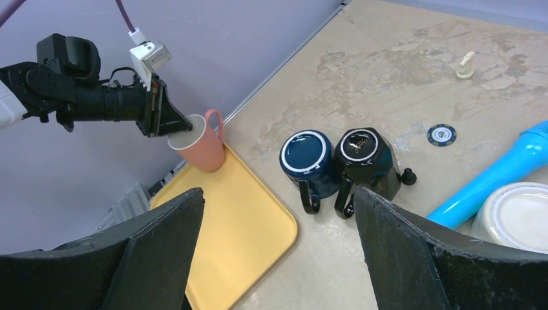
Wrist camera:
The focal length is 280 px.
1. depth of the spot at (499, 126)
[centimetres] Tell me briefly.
From the viewpoint of this photo, the spot at (499, 126) is 40 cm away.
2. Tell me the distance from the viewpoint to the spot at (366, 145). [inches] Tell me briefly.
From the viewpoint of this photo, the spot at (366, 145) is 14 in away.
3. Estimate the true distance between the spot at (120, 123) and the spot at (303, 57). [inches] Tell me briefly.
Measured point to point, the spot at (120, 123) and the spot at (303, 57) are 17 in apart.
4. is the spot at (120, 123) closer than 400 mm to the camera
no
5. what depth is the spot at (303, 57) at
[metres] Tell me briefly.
The spot at (303, 57) is at a depth of 0.66 m.
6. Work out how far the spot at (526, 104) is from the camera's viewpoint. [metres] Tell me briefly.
Relative to the camera, the spot at (526, 104) sits at a depth of 0.40 m.
